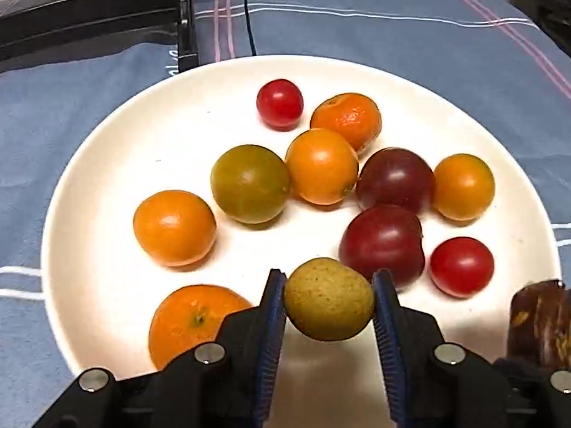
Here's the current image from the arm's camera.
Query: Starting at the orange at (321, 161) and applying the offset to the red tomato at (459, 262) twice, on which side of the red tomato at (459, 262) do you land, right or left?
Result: Right
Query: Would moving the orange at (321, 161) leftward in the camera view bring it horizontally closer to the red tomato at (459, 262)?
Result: No
